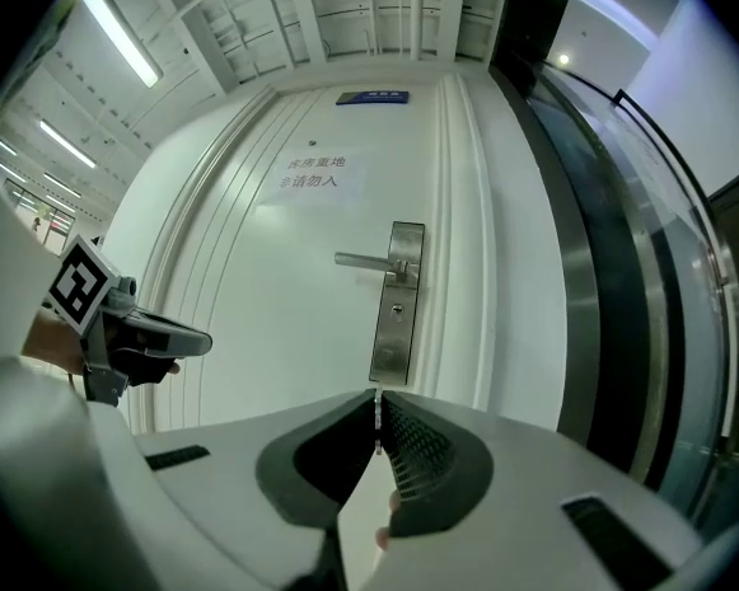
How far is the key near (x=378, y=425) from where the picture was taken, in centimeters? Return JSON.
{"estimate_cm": 9.5}
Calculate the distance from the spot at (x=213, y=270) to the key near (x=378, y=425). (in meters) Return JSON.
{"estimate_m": 0.611}
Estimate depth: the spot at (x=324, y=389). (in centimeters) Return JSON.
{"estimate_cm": 35.2}
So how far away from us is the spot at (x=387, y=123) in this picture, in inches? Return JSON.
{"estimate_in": 21.5}
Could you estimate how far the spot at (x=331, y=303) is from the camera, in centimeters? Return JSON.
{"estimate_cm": 39.8}
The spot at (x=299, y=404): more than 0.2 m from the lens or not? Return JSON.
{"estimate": true}
